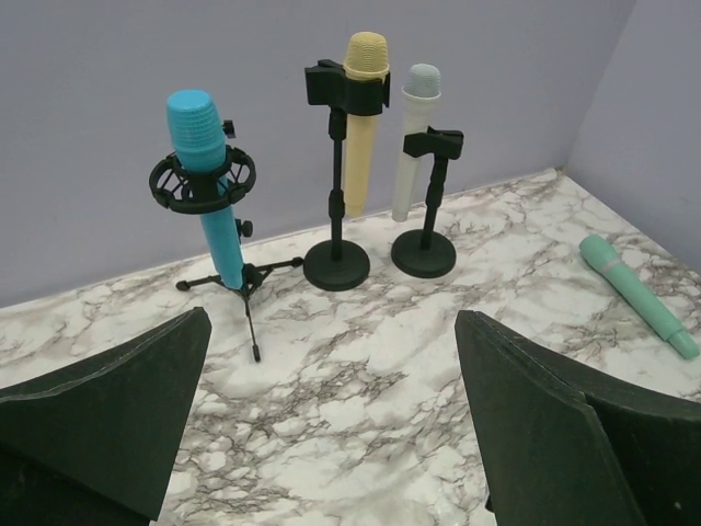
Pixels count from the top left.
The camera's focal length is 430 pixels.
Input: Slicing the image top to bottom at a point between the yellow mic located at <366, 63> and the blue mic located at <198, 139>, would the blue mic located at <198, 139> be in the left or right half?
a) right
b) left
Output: b)
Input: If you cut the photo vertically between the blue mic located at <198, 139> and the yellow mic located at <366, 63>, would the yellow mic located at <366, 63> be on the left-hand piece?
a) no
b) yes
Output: a)
